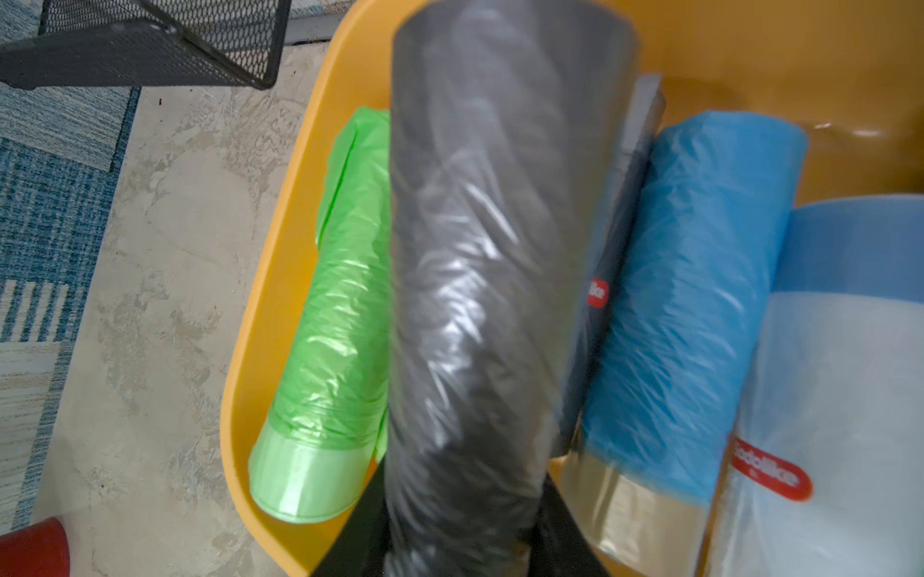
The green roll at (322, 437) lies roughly 6 centimetres from the fingertips.
